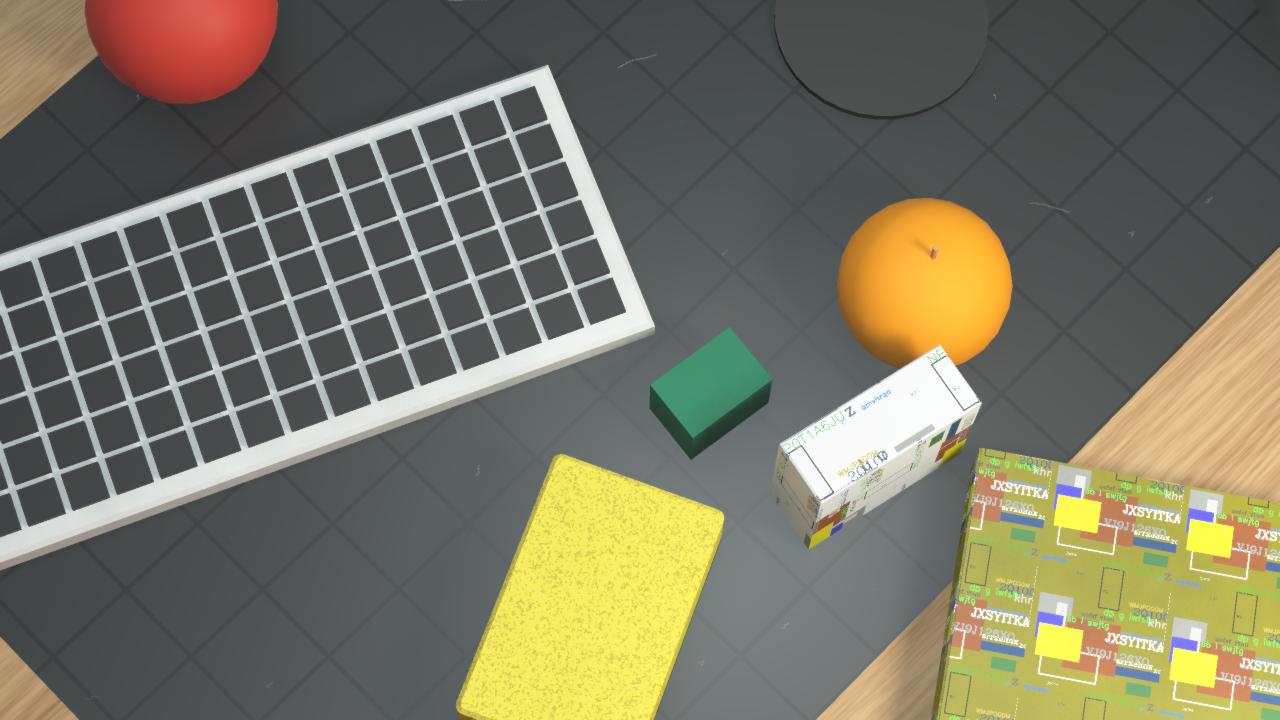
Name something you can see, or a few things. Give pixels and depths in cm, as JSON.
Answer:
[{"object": "keyboard", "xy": [300, 310], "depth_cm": 112.0}, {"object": "box", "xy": [873, 446], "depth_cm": 104.5}]

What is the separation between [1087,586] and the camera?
107.1 cm

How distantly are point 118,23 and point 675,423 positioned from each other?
28.6cm

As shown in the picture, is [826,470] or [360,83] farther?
[360,83]

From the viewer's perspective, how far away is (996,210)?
1.155 m

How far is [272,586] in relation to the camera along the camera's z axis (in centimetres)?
109.9

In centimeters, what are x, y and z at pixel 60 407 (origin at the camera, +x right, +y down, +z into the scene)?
(-24.1, 2.0, 110.6)

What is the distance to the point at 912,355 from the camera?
1.089 meters

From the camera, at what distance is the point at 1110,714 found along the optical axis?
1054 millimetres

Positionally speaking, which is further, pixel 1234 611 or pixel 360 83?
pixel 360 83

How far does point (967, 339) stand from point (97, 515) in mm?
365

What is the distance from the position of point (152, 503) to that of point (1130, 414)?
41.2 centimetres

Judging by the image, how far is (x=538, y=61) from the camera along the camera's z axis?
1.177 metres

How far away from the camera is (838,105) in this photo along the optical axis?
3.827 ft

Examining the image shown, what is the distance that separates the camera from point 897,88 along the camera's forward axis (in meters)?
1.169

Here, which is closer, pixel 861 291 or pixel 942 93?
pixel 861 291

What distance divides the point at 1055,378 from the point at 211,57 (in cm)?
38.2

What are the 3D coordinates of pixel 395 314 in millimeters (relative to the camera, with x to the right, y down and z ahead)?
(-103, -19, 1120)
